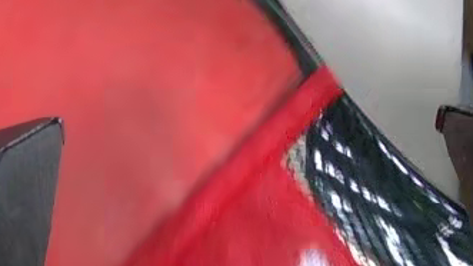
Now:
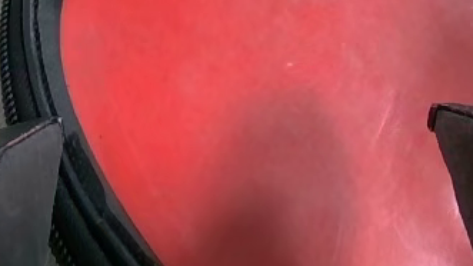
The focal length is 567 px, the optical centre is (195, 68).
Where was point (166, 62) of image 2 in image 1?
out of view
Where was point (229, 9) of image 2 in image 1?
out of view
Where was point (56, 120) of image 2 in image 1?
on the gripper
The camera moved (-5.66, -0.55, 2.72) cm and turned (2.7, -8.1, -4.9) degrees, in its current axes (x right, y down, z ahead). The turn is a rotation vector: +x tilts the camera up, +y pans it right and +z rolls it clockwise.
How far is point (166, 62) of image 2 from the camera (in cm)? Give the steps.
Same point in image 1: out of view, so can't triangulate
Depth ≈ 13.3 cm
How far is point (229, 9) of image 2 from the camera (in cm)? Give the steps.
Same point in image 1: out of view, so can't triangulate
Depth ≈ 15.1 cm
